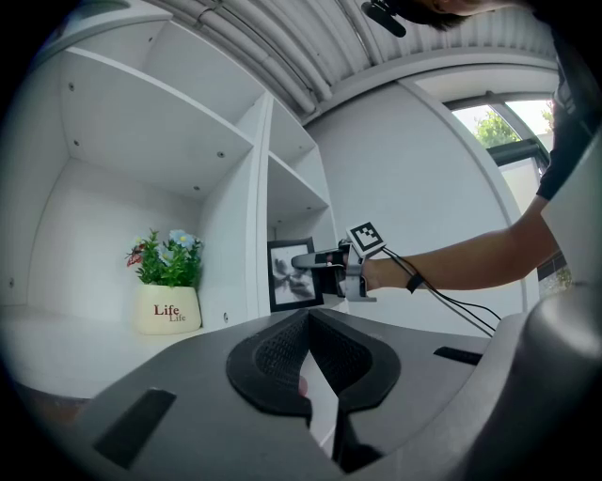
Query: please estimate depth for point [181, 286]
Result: 19.1 centimetres
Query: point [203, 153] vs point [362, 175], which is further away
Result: Point [362, 175]
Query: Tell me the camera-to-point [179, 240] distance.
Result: 17.9 centimetres
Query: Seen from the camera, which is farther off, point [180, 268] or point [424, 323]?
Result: Point [424, 323]
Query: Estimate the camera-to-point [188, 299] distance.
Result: 19.4 centimetres
